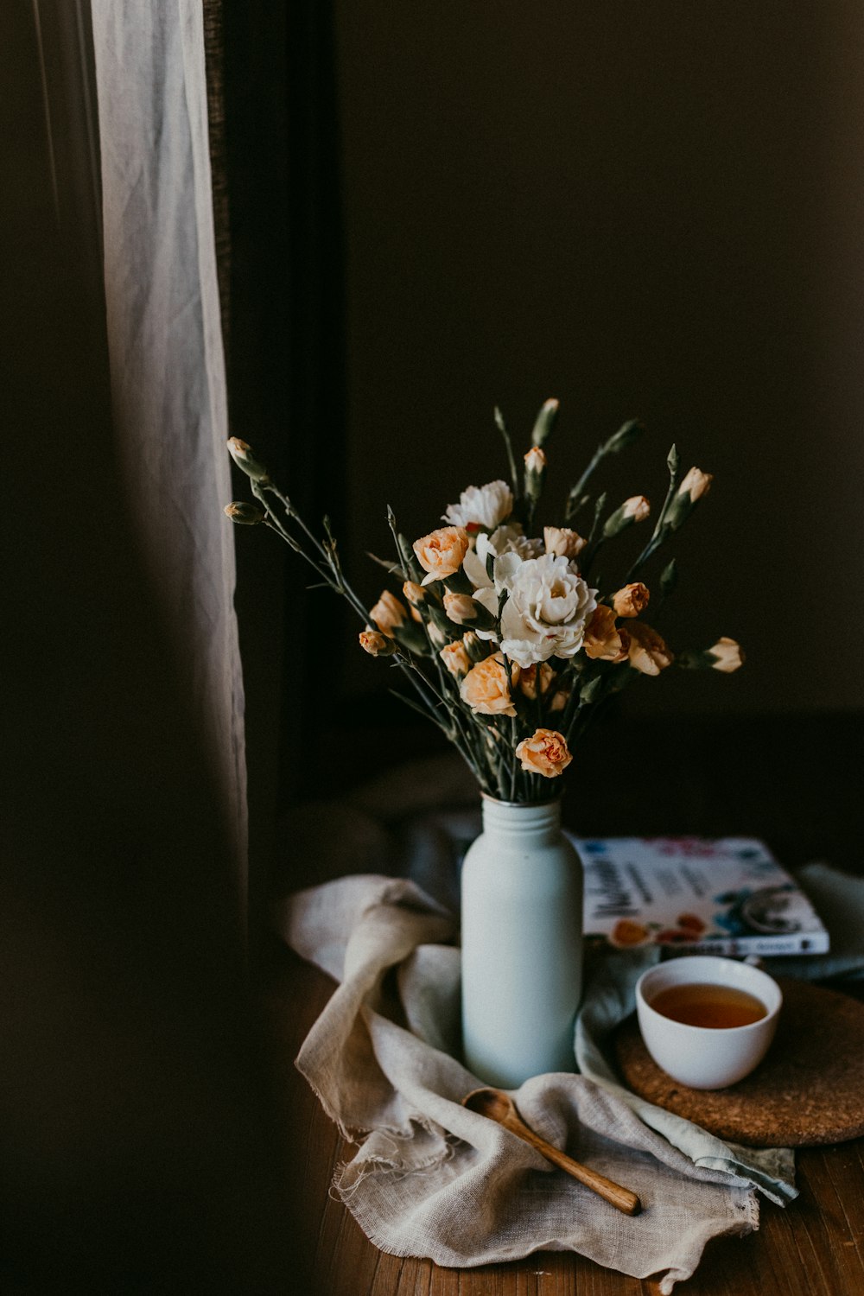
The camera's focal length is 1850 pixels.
Determine whether the white teacup is narrower than 0.07 meters. no
What is the longest dimension of the white ceramic vase? In meters, please. No need to be exact. 0.2 meters
Does the white ceramic vase have a width larger than 0.1 meters? no
